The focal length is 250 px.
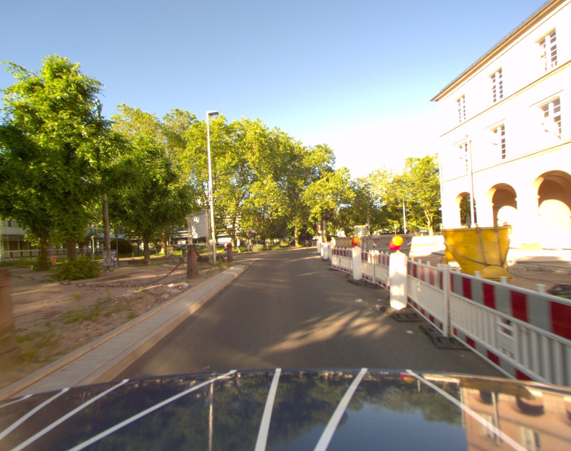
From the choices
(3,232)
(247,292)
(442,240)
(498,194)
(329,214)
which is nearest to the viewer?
(442,240)

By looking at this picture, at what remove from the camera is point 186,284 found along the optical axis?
27.8ft

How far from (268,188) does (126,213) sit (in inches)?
672

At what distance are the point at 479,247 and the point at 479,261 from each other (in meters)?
0.29

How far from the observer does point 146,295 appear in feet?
21.6

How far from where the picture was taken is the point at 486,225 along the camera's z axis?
19.2 meters

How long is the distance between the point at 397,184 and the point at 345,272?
33.5 meters

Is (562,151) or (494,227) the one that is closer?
(562,151)

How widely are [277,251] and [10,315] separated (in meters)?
27.2

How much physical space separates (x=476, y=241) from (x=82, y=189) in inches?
566

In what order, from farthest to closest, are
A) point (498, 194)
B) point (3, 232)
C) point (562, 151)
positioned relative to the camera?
point (3, 232) → point (498, 194) → point (562, 151)

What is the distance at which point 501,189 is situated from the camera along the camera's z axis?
21395mm

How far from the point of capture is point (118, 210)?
1652 centimetres

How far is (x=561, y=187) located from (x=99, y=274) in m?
28.9

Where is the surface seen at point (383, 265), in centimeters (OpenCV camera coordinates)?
(262, 110, 681)

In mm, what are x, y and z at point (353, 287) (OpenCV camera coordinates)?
(2149, 1984, 8053)

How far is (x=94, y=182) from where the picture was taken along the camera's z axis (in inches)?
444

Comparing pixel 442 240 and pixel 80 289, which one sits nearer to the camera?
pixel 442 240

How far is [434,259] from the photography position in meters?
17.4

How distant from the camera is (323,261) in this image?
16.7 meters

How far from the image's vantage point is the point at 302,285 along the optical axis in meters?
9.01

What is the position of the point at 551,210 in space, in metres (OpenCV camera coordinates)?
(18.05, -0.92, 17.89)

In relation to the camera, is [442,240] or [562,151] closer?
[442,240]
